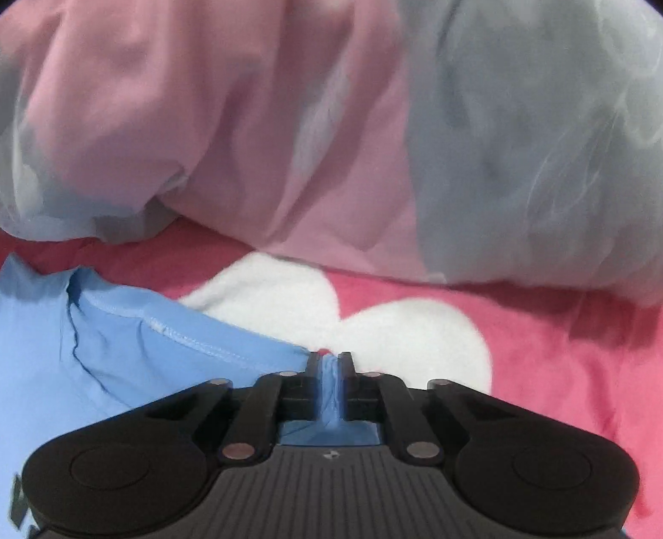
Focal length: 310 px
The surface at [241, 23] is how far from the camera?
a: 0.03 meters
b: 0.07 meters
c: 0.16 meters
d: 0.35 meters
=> b
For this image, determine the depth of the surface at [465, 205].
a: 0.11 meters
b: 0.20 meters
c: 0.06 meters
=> a
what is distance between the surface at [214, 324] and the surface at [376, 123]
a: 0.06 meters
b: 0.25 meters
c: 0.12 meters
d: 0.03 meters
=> c
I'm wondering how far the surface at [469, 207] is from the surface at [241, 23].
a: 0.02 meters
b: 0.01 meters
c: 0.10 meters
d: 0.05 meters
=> c
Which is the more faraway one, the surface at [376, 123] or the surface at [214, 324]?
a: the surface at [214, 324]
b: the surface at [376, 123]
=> a
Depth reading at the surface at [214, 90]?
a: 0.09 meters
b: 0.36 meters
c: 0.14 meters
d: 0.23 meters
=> a
